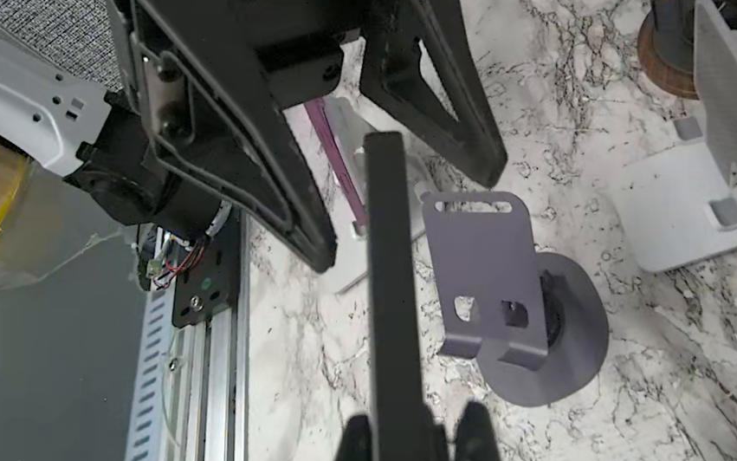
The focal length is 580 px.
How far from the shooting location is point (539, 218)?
1.269 ft

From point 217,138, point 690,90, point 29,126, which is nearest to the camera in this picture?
point 217,138

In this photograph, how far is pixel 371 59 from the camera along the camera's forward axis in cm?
20.7

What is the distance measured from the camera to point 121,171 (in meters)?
0.470

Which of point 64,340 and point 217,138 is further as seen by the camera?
point 64,340

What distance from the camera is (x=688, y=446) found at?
0.983 ft

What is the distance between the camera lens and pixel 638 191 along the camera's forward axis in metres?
0.351

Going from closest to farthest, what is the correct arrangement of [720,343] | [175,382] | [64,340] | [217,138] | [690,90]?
[217,138], [720,343], [690,90], [175,382], [64,340]

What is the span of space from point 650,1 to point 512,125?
126 millimetres

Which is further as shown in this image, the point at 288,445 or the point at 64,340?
the point at 64,340

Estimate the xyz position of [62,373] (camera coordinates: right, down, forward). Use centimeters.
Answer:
(-30.1, 12.5, 62.1)

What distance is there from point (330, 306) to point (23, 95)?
0.266 metres

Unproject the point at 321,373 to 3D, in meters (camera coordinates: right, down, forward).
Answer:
(-0.033, 0.091, 0.441)

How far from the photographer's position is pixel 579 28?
425mm

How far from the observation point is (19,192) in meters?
0.875

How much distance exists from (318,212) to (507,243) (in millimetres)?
167

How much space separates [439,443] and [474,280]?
0.744 ft

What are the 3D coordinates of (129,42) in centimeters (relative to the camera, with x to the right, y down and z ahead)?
(-7.0, -5.2, 16.7)

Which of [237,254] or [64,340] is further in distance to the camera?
[64,340]

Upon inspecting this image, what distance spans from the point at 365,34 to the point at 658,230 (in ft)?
0.727

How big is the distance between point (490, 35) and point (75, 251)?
0.533 metres

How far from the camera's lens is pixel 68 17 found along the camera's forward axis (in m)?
0.716

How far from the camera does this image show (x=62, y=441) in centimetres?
57.8
